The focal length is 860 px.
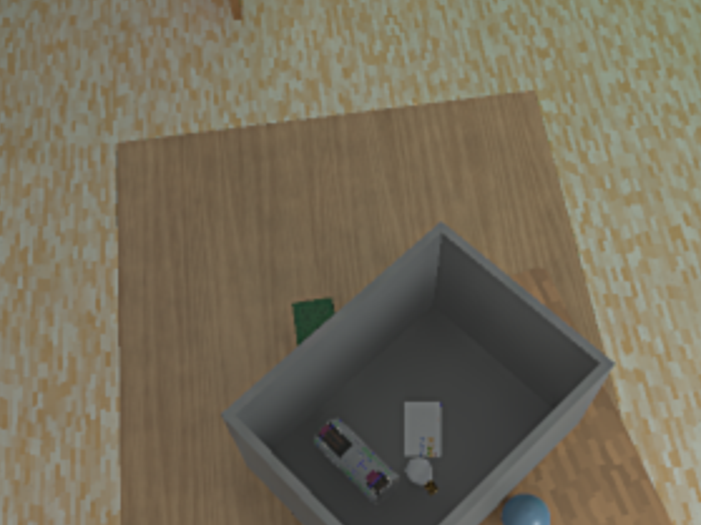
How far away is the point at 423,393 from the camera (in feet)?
4.257

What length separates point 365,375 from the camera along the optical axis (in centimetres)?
131.6

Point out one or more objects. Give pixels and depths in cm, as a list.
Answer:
- can (355, 460): 119.4 cm
- ball (526, 518): 113.6 cm
- card (423, 430): 126.7 cm

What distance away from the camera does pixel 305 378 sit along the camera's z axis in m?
1.162

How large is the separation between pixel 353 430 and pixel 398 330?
17.1cm

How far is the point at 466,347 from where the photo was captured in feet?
4.373

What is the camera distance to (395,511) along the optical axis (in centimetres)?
120.8

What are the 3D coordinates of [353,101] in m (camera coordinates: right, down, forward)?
(0.008, -0.504, 2.804)

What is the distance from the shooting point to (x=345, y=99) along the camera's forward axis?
281.0cm

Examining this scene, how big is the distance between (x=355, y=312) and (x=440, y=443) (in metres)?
0.263

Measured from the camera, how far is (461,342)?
1.337 m

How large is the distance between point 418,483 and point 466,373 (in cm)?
19.7

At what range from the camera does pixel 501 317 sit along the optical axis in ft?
3.981

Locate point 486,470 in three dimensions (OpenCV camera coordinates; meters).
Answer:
(0.199, 0.304, 1.233)

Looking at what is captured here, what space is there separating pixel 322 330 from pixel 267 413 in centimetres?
14.0
